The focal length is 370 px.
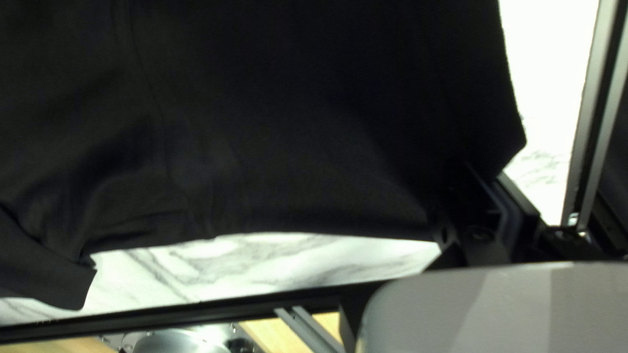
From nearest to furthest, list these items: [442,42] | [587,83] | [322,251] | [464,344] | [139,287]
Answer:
[464,344], [442,42], [587,83], [322,251], [139,287]

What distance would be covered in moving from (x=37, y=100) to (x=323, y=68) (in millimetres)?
157

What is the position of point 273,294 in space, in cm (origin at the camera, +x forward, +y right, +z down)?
(34.5, -3.8, 10.9)

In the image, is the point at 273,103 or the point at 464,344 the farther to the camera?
the point at 273,103

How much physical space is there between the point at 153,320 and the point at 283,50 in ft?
1.14

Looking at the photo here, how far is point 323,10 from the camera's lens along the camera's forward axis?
0.543ft

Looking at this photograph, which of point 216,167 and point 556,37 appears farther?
point 216,167

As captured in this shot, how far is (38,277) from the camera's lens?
29.3 centimetres

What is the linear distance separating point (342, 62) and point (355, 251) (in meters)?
0.16

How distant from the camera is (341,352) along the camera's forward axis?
0.29 m

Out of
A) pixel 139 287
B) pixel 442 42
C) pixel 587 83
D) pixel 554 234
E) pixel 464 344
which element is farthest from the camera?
pixel 139 287

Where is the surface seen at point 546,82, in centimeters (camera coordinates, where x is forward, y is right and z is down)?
(19.0, 11.7, -4.7)

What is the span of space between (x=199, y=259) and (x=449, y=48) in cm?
24.9

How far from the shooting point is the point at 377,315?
0.07 m

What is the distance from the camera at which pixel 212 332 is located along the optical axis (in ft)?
1.35

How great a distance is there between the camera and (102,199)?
24.6cm

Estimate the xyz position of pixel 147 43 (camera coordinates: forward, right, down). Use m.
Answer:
(0.180, -0.079, -0.063)

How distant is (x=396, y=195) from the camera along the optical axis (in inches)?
8.55

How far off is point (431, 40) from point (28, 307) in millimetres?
460

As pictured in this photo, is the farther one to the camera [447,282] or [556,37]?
[556,37]

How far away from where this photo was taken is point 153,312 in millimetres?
382

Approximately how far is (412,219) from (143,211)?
0.18 meters

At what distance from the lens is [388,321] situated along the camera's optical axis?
68 mm
